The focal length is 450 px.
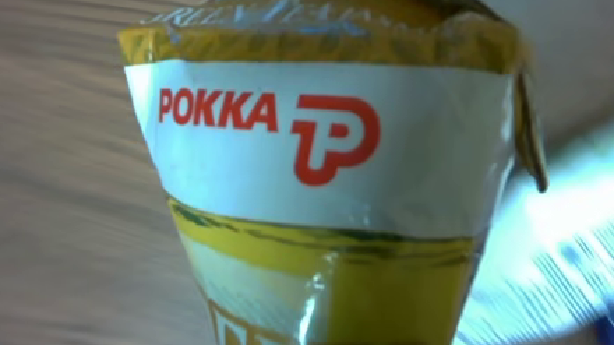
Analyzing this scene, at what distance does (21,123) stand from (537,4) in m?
0.29

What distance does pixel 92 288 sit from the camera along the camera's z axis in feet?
0.96

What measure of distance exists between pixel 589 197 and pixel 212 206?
0.17 metres

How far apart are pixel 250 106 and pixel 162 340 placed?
27.4 centimetres

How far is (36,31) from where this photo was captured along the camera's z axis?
0.25 metres

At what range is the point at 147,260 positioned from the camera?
0.912 ft

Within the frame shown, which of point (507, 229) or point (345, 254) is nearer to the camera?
point (345, 254)

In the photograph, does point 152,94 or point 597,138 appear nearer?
point 152,94

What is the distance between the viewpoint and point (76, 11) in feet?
0.80

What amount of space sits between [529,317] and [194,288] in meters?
0.18

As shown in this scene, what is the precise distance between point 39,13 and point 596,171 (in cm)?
28.6

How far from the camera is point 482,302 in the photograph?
0.20 m

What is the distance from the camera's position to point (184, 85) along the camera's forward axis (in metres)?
0.06

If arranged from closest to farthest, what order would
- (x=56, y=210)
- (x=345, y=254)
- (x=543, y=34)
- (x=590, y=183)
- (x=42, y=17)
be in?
(x=345, y=254) → (x=590, y=183) → (x=543, y=34) → (x=42, y=17) → (x=56, y=210)

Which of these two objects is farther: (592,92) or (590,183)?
(592,92)

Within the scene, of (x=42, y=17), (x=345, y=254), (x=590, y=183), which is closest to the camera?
(x=345, y=254)

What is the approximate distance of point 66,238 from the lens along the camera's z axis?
285mm

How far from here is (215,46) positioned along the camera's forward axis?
2.30 inches

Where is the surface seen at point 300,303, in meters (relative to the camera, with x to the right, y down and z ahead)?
(-0.001, 0.016, 0.057)

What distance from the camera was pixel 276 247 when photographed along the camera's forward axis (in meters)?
0.06

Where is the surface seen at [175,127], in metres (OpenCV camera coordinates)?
(-0.018, -0.006, 0.063)

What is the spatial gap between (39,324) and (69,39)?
0.619 ft

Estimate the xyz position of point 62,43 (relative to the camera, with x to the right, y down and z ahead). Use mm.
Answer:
(-135, -71, 249)
